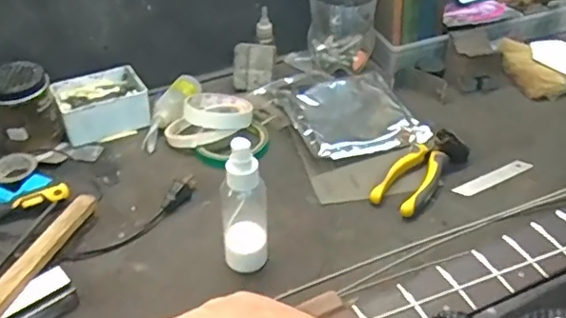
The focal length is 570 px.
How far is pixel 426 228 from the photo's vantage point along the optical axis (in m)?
0.572

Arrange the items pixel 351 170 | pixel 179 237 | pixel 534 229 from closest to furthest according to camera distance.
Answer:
pixel 534 229
pixel 179 237
pixel 351 170

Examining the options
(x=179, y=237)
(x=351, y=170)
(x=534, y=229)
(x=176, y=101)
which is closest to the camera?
(x=534, y=229)

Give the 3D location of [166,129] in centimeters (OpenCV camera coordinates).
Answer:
(-14.2, -3.6, 69.3)

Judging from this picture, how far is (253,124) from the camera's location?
699 mm

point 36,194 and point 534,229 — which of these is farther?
point 36,194

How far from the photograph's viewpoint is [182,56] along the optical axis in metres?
0.744

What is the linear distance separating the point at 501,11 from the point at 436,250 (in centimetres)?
43.0

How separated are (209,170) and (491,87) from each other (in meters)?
0.403

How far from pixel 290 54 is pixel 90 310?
18.44 inches

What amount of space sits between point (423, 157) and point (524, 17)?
370 mm

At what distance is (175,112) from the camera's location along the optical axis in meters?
0.703

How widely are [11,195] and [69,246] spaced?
0.317 ft

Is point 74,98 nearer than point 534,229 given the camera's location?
No

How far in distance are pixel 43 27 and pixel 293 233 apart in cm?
37.5

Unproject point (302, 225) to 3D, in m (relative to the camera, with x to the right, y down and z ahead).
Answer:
(0.020, 0.067, 0.581)

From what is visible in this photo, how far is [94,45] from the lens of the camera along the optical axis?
0.693 meters

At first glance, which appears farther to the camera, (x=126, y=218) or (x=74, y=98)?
(x=74, y=98)

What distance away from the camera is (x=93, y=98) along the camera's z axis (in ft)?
2.228

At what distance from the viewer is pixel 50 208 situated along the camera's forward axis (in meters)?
0.590

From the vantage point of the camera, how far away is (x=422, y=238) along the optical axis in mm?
561

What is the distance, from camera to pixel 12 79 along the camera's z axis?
2.078 feet

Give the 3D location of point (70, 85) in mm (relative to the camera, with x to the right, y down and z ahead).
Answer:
(-260, -90, 700)
